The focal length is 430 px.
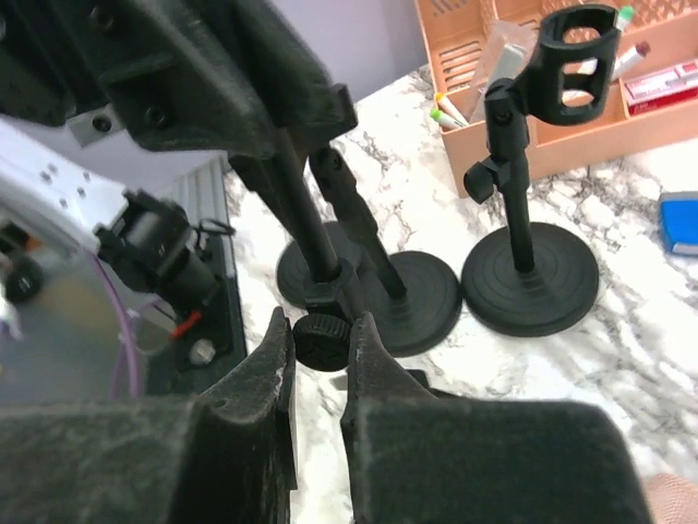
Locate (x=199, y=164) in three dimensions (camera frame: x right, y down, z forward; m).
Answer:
(-0.262, -0.172, 0.729)

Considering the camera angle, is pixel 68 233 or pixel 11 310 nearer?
pixel 68 233

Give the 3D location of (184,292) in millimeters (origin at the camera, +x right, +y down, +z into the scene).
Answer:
(-188, 30, 479)

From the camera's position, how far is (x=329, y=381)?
1.290ft

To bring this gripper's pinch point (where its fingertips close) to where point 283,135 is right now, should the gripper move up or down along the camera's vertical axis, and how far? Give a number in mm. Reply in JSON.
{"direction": "up", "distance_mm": 53}

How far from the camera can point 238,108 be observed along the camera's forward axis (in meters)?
0.091

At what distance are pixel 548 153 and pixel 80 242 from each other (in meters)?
0.459

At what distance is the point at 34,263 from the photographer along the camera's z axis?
730 mm

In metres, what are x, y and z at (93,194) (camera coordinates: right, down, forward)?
(-0.245, -0.066, 0.400)

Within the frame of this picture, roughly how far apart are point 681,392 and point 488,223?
0.693ft

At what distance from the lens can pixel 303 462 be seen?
0.323 ft

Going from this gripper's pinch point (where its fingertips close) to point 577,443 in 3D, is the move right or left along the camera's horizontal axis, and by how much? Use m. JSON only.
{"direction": "right", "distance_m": 0.022}

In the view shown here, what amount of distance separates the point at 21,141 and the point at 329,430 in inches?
14.72

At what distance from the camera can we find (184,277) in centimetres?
47.2

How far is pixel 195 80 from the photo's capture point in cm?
10.2

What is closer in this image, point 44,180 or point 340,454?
point 340,454

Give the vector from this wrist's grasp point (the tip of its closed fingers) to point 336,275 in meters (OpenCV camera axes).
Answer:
(0.000, -0.016, -0.003)

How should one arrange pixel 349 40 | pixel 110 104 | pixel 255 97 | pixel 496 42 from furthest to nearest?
pixel 349 40 → pixel 496 42 → pixel 110 104 → pixel 255 97

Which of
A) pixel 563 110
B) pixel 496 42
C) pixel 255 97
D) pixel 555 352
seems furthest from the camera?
pixel 496 42

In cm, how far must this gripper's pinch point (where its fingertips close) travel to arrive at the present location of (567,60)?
16.6

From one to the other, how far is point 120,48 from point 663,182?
43.2 centimetres

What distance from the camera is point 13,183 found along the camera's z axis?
0.367 metres

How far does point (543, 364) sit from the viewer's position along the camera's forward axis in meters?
0.330

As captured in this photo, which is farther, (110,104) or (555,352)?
(555,352)

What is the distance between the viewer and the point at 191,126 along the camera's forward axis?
5.12 inches

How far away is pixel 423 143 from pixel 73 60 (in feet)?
1.468

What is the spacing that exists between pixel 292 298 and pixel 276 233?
0.127 meters
